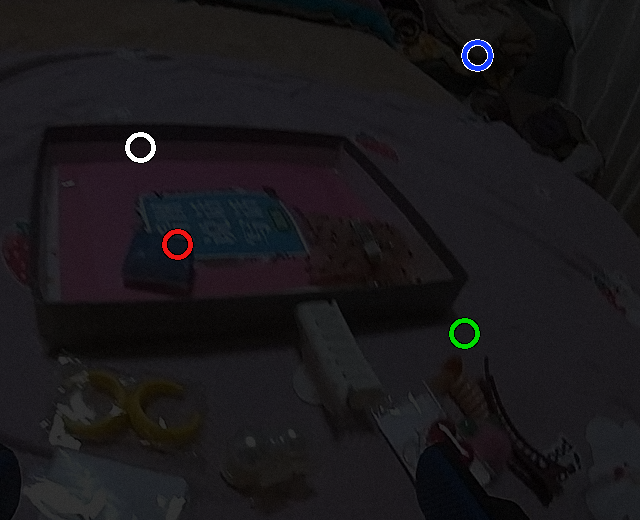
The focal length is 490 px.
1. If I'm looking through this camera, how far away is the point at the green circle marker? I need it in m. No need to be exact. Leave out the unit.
0.38
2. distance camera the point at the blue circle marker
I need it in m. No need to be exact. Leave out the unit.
1.74
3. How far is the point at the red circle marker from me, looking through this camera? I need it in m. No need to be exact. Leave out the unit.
0.31
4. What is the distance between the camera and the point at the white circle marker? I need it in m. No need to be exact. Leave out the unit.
0.42
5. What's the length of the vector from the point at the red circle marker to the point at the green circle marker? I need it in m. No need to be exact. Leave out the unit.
0.23
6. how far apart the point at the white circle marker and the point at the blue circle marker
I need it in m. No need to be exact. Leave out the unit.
1.70
